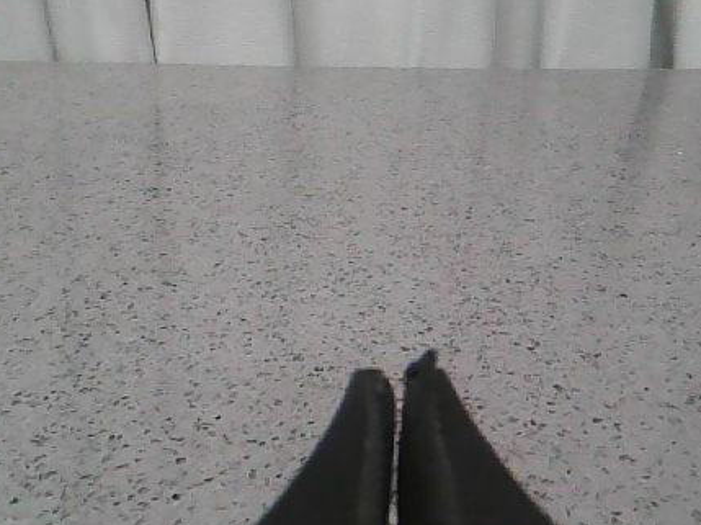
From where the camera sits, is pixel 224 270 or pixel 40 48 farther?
pixel 40 48

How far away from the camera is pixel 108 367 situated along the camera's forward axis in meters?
0.275

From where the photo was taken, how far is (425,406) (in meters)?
0.100

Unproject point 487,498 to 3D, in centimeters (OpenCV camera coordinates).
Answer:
(1.4, 2.3, 8.1)

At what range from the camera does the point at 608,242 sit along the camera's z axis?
0.360 m

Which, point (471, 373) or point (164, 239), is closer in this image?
point (471, 373)

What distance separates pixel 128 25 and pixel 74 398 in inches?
15.52

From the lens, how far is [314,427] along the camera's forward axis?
24.8 centimetres

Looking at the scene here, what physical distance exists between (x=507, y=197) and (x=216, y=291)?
0.164m

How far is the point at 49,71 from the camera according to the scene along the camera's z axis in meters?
0.584

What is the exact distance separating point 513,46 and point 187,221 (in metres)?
0.358

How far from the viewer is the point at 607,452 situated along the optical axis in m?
0.240

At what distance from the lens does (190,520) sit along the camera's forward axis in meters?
0.217

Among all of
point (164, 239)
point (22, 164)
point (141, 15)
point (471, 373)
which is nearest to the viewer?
point (471, 373)

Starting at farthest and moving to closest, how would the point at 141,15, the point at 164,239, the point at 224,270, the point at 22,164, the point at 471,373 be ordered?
the point at 141,15 > the point at 22,164 > the point at 164,239 > the point at 224,270 > the point at 471,373

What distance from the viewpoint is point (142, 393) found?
263mm

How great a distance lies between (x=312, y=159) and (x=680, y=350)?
0.230m

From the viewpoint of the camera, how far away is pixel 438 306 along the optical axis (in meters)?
0.310

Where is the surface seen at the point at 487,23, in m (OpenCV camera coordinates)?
(0.105, -0.182, 0.599)

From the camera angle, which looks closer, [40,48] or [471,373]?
[471,373]

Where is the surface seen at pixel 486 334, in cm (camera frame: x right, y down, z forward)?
(4.9, 2.6, 29.3)

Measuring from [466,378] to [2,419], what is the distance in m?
0.143

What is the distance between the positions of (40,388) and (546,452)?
0.157 m
